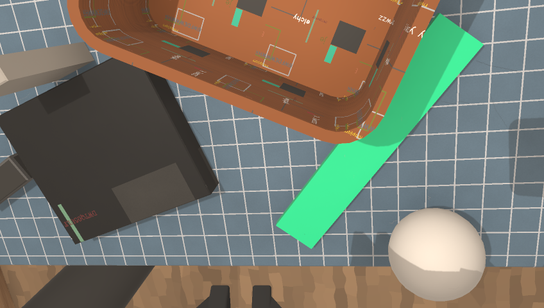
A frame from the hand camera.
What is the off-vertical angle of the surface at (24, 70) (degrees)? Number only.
0
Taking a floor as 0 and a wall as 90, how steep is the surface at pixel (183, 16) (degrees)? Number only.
0
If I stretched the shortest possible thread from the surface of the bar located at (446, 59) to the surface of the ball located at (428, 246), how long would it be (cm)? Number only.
3.1
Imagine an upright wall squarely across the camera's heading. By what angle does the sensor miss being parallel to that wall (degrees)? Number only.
68
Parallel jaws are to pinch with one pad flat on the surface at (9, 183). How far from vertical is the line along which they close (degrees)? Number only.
0
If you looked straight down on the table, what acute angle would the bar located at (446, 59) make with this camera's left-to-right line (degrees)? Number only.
57
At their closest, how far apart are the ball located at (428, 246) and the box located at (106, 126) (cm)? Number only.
12.1
